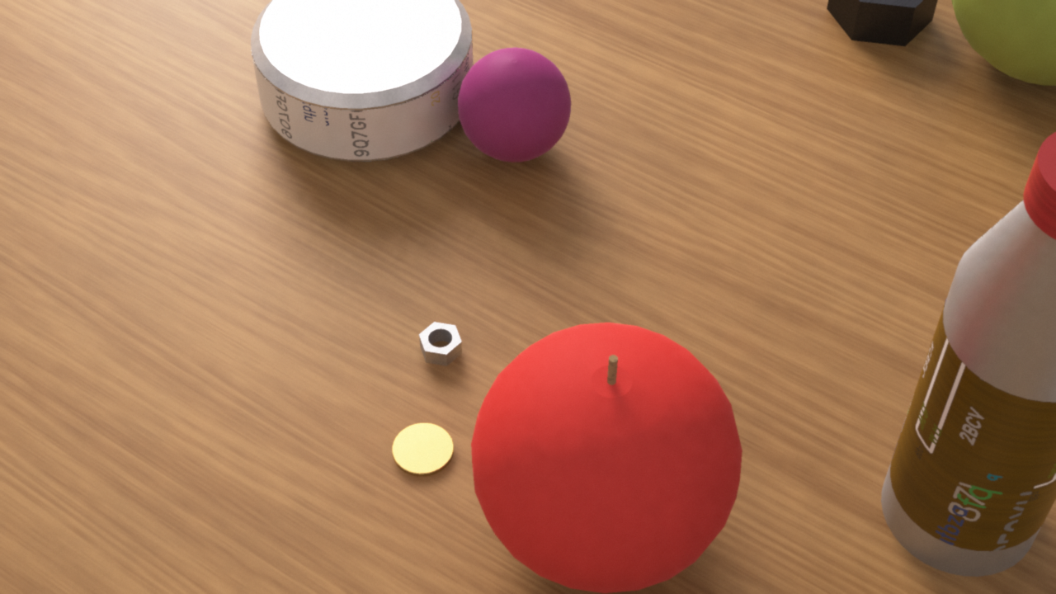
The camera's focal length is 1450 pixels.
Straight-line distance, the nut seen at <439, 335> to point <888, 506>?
15.9 cm
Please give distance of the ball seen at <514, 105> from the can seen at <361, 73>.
5.9 cm
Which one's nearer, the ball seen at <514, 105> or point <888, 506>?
point <888, 506>
